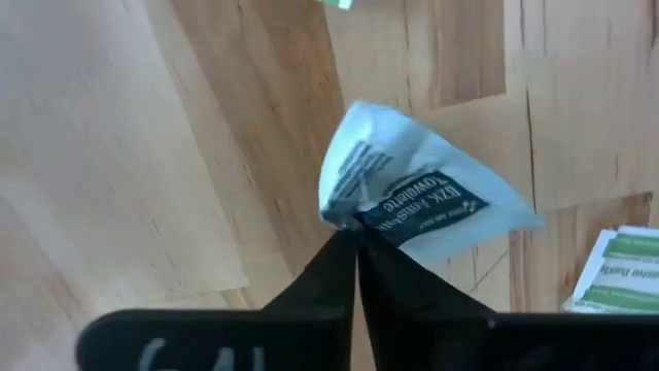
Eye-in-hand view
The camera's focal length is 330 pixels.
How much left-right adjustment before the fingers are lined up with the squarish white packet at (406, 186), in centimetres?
0.8 centimeters right
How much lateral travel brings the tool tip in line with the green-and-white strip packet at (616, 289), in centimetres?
7.4 centimeters right
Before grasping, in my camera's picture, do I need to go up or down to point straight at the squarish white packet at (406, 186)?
up
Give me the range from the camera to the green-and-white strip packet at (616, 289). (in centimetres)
9.7 centimeters
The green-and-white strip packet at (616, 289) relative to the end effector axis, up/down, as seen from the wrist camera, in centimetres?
0.6 centimeters down
